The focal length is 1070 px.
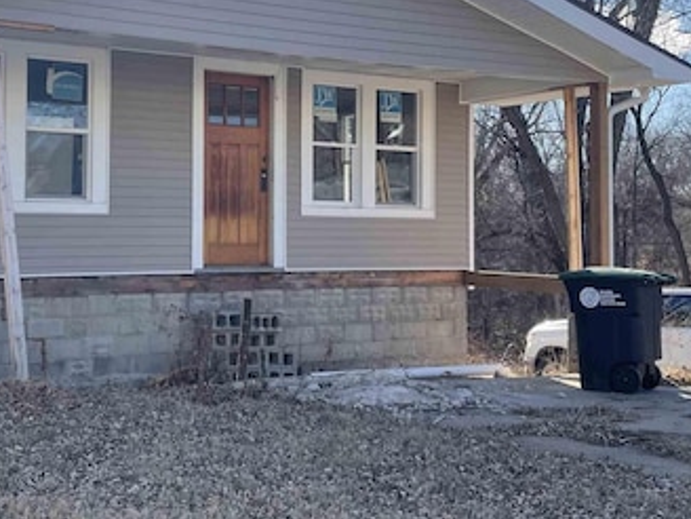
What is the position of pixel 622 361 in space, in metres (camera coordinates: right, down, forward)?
(2.36, 0.86, 9.53)

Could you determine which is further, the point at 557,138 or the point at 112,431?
the point at 557,138

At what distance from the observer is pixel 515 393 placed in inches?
370

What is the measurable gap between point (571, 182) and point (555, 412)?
12.3 ft

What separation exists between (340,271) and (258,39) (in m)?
3.15

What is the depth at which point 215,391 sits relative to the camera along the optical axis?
8422mm

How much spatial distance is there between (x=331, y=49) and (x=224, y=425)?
3.62 metres

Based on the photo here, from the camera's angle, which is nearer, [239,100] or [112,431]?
[112,431]

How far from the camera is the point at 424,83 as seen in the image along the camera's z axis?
11740 mm

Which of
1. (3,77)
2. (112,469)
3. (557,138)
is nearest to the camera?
(112,469)

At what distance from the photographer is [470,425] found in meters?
7.57

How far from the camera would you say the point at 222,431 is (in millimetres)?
6695

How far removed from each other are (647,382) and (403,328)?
9.12 feet

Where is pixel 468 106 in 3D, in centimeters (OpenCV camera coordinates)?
(138, -173, 1213)

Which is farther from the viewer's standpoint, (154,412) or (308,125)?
(308,125)

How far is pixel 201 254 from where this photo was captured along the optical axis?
10137mm

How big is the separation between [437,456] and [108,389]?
126 inches

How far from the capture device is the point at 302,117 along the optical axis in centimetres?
1079

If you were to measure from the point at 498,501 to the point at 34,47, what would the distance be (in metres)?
5.84

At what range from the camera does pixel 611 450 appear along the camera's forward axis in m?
6.89

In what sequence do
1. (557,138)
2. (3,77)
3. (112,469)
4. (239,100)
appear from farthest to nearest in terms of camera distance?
(557,138), (239,100), (3,77), (112,469)

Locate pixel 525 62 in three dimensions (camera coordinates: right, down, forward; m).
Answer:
(1.70, -1.88, 10.25)

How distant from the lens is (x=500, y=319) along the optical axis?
24.3 meters
